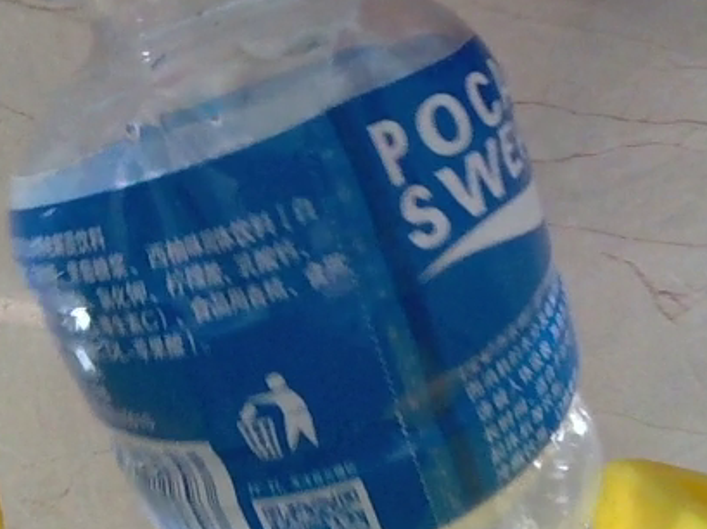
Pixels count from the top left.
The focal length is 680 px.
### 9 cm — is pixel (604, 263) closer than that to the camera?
No.

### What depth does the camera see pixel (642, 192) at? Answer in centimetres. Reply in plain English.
Looking through the camera, pixel (642, 192) is about 12.9 cm away.

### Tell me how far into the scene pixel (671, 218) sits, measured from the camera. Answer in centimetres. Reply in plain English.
Measured from the camera, pixel (671, 218) is 13.2 cm away.

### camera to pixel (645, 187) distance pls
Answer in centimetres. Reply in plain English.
The depth of pixel (645, 187) is 12.9 cm.

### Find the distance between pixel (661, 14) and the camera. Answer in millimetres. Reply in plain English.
Measured from the camera, pixel (661, 14) is 117 mm away.

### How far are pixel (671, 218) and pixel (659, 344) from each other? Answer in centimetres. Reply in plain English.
The Euclidean distance from pixel (671, 218) to pixel (659, 344) measures 2.7 cm.

